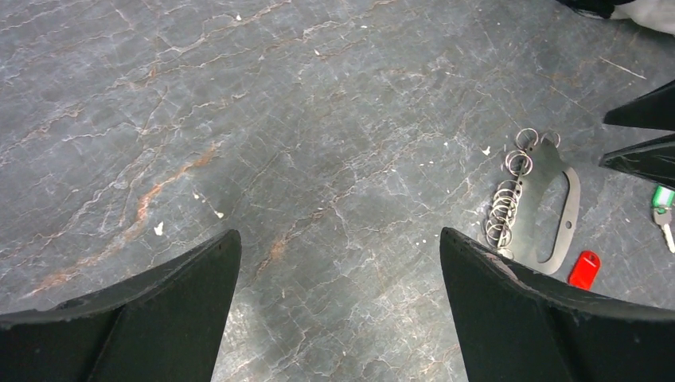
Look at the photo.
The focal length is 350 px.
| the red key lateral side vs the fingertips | Right. |
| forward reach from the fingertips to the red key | 8.0 centimetres. |
